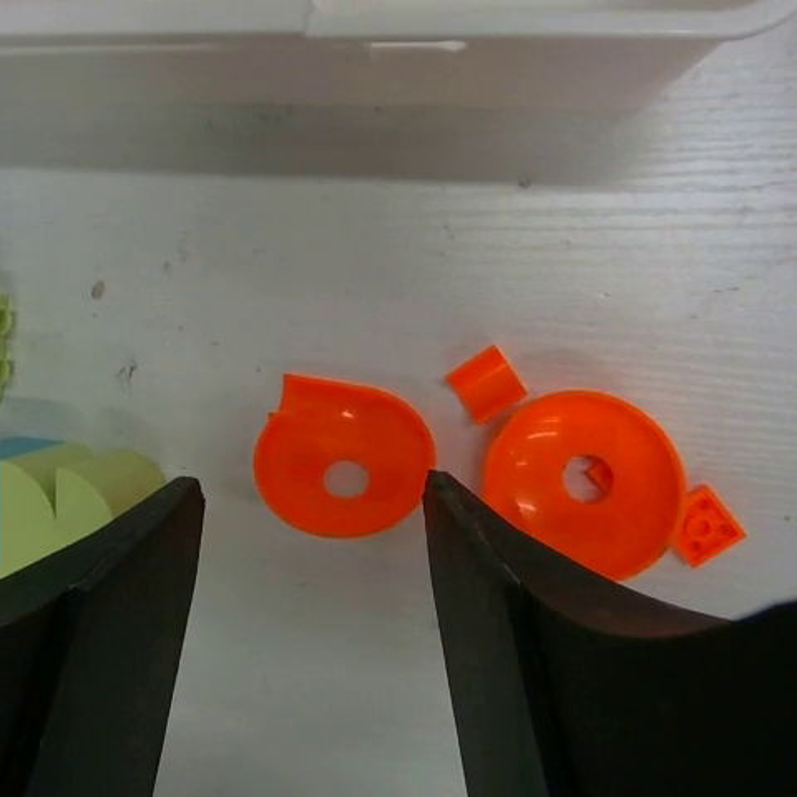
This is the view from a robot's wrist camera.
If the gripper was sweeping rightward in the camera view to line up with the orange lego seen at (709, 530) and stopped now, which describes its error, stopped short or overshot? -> stopped short
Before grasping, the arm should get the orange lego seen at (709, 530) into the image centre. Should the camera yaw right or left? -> right
